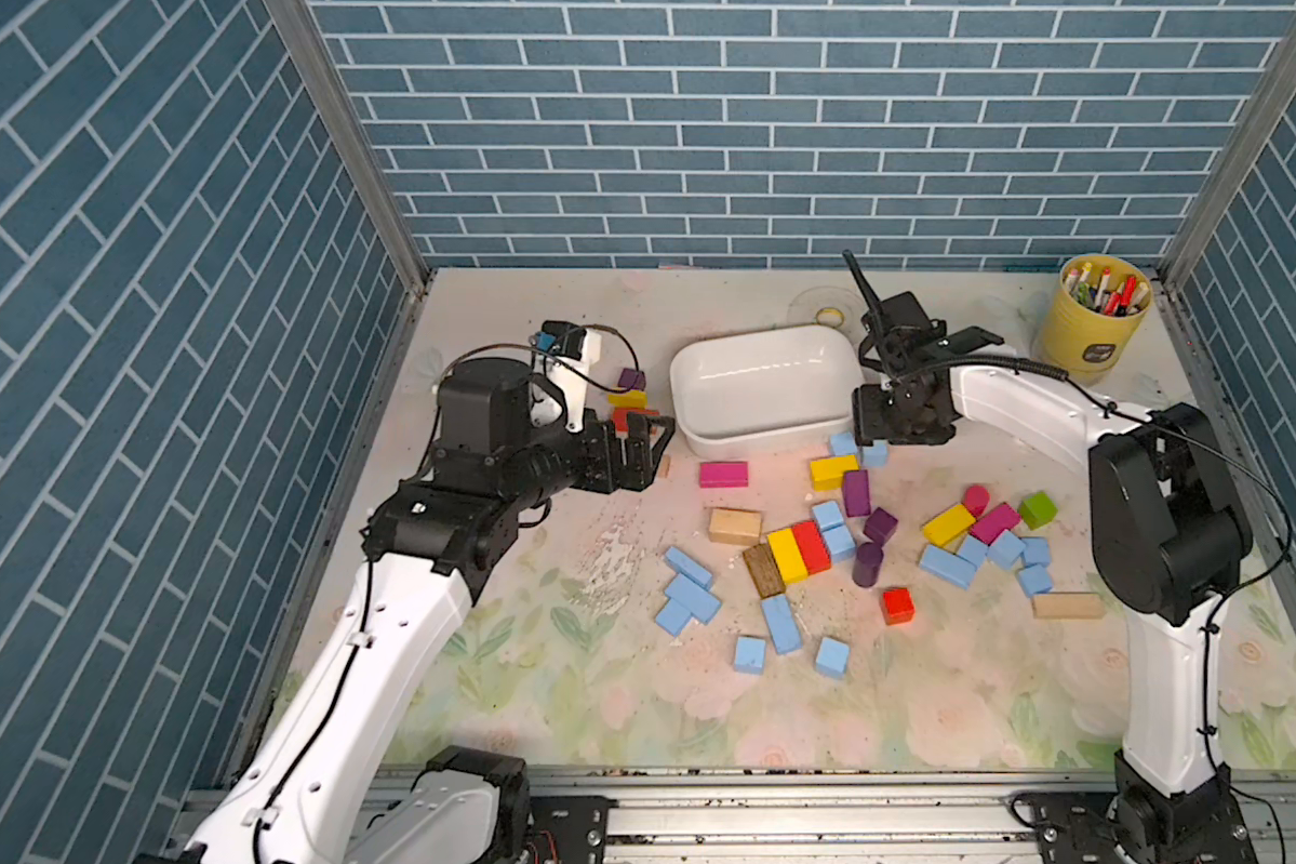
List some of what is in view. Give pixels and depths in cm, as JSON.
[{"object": "blue long block", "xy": [786, 633], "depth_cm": 87.5}, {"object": "dark wood block", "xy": [763, 569], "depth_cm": 91.7}, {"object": "yellow pen cup", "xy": [1101, 300], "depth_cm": 106.8}, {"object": "natural wood plank block", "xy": [1051, 607], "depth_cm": 89.7}, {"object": "blue cube", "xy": [834, 658], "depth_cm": 83.9}, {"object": "purple cylinder block", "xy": [866, 569], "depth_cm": 91.5}]
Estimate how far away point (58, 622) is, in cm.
63.3
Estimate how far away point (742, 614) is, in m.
0.895
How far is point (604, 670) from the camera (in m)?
0.856
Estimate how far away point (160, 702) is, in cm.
74.4
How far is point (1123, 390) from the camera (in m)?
1.107
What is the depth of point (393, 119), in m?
1.058
